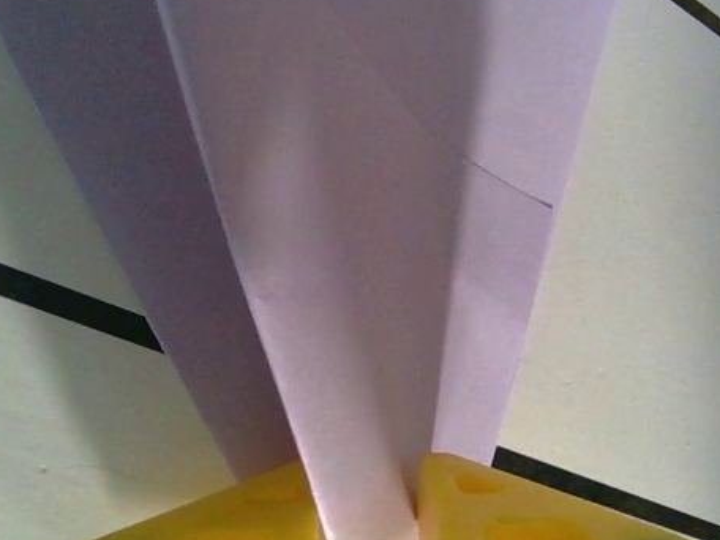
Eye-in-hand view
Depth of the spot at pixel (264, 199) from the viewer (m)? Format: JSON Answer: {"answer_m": 0.093}
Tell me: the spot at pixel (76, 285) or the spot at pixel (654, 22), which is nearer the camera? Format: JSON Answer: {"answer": "spot at pixel (76, 285)"}
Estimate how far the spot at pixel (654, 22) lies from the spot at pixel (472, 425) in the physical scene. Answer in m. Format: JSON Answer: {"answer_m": 0.088}
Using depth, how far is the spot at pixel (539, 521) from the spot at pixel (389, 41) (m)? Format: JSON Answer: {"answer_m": 0.074}
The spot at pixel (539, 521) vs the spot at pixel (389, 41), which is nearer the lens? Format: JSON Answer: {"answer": "spot at pixel (539, 521)"}
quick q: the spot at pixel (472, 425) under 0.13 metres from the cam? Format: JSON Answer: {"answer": true}
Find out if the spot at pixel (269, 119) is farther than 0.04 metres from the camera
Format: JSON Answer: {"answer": true}
